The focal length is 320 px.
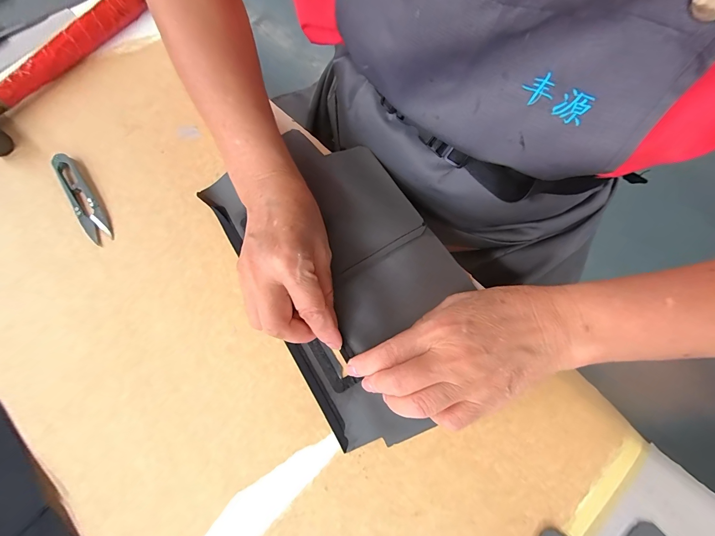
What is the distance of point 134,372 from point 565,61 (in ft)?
1.22

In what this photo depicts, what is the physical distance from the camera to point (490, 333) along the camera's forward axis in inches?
8.50

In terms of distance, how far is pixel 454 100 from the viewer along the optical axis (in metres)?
0.22

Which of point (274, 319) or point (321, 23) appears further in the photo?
point (321, 23)

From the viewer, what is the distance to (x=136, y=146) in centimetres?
32.7

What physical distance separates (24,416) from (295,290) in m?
0.25

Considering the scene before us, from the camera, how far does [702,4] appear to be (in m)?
0.13

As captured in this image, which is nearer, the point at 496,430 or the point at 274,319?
the point at 274,319

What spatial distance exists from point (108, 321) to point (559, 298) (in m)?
0.36

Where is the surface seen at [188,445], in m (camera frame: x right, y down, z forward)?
(-0.133, 0.140, 0.252)

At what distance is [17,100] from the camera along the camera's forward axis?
0.33 m

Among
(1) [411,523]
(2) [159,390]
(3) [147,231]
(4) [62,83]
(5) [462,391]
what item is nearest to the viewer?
(5) [462,391]

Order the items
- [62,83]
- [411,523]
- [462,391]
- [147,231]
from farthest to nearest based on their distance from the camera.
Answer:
[62,83] > [147,231] > [411,523] > [462,391]

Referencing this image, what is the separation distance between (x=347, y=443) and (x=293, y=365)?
74 mm

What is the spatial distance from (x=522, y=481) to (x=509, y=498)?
1.6 centimetres

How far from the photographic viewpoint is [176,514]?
240 mm

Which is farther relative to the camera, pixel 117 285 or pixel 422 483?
pixel 117 285

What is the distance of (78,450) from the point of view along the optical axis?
0.822ft

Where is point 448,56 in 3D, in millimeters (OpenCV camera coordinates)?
(54, -125, 189)

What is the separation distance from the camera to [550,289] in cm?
22.4

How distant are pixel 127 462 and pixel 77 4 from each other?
1.625 ft

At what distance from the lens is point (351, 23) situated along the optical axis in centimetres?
21.9

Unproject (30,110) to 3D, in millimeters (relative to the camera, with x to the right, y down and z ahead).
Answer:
(-342, -165, 335)
